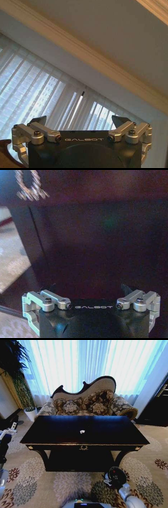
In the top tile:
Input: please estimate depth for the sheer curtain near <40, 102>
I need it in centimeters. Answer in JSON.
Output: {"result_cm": 251.1}
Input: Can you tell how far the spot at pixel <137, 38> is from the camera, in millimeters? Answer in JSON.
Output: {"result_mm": 1601}
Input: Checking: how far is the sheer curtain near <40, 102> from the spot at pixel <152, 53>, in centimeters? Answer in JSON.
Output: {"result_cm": 190.7}
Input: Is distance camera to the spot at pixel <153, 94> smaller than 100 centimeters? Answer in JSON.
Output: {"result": false}
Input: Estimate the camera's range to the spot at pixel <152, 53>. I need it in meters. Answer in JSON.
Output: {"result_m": 1.702}
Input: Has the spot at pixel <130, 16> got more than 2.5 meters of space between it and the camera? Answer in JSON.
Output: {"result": false}
